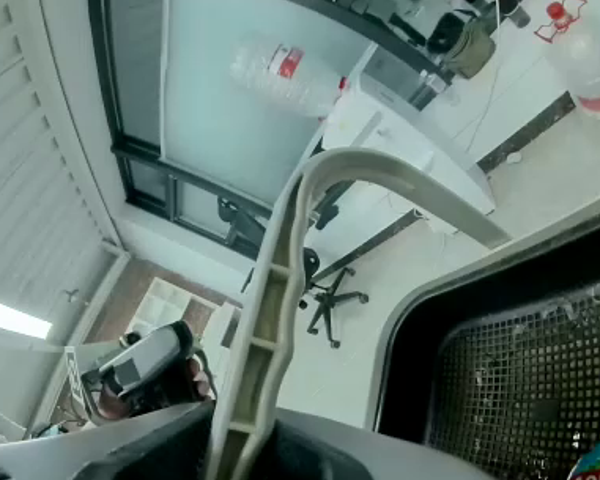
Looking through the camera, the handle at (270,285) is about 91 millimeters away.
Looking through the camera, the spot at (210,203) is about 2538 millimeters away.
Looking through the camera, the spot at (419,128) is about 957 millimeters away.
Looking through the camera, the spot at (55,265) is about 1807 millimeters away.
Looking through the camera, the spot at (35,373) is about 1460 millimeters away.
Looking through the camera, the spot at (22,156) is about 1091 millimeters away.
